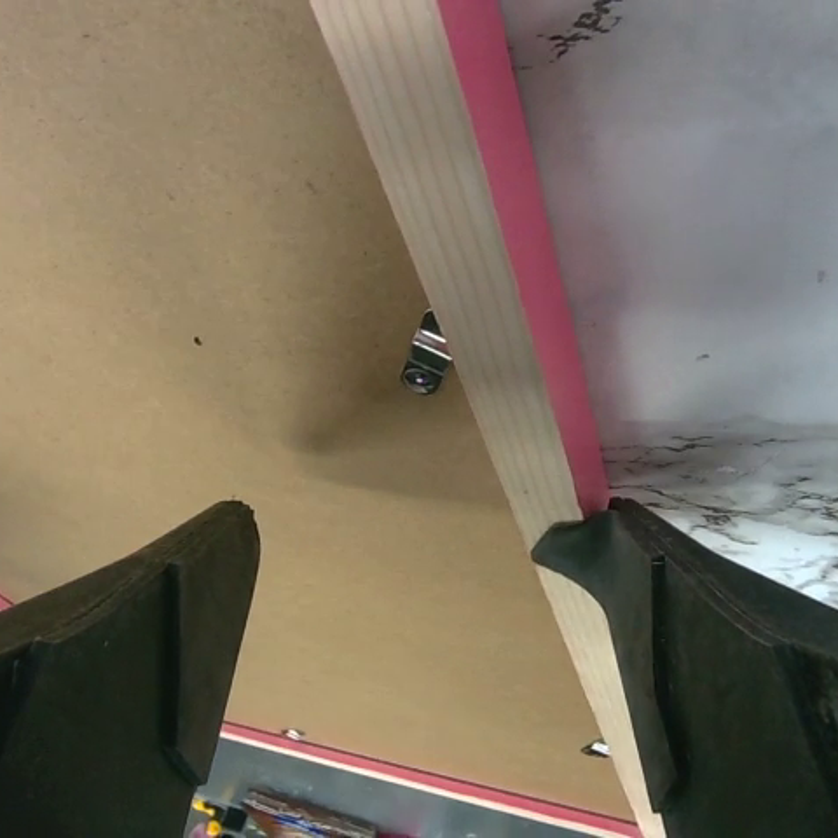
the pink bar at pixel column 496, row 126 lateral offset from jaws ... 12mm right
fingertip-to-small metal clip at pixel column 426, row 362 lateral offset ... 1mm right
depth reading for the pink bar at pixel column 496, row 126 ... 93mm
